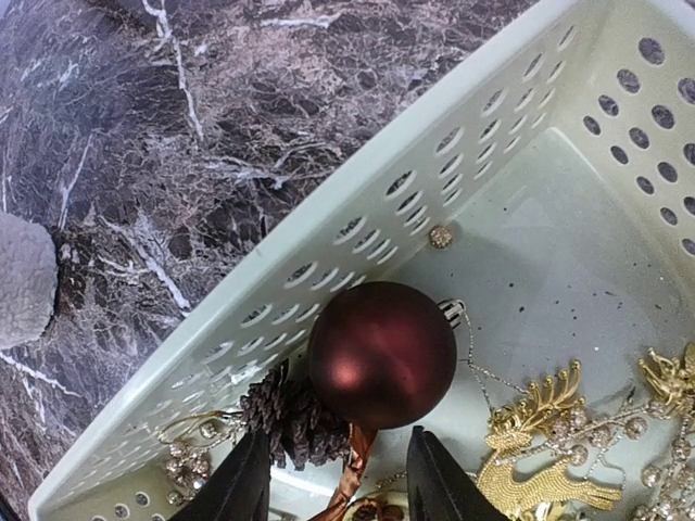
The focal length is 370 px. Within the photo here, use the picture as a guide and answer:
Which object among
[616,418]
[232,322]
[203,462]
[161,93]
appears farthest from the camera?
[161,93]

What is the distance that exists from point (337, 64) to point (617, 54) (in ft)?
0.405

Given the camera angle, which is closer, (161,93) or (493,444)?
(493,444)

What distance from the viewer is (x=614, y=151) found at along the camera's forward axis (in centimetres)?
10.6

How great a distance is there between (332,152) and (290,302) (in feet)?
0.286

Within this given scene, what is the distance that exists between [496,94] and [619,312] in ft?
0.359

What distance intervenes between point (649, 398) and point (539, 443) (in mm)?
54

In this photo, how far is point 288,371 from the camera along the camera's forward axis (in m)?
0.142

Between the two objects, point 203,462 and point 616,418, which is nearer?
point 616,418

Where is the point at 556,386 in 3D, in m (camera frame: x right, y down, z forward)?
(0.086, 0.049, 0.123)

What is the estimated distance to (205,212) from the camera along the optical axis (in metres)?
0.175

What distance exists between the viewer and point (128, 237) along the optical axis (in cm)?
19.0

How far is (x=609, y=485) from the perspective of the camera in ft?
0.364

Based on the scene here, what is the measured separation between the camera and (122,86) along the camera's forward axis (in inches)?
8.06

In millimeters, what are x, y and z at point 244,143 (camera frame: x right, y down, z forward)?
(-45, -57, 171)

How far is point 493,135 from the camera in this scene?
0.297 ft

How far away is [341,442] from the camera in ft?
0.415

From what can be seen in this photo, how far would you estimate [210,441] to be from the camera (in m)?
0.155

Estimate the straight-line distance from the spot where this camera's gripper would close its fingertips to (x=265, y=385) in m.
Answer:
0.047

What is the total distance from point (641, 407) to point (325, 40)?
223 mm

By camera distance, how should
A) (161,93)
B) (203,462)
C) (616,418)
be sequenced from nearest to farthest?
(616,418), (203,462), (161,93)

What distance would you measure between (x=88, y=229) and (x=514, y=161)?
241 mm

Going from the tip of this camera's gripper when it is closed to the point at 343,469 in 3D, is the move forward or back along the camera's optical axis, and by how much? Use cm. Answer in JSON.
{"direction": "forward", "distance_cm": 4.5}

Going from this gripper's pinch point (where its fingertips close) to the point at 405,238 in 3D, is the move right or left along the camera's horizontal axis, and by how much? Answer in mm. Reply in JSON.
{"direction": "right", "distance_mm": 21}

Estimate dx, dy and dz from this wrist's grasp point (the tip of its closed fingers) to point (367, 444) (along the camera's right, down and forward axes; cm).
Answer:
(1.0, 1.4, 2.9)

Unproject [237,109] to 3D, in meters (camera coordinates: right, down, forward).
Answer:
(-0.051, -0.078, 0.175)
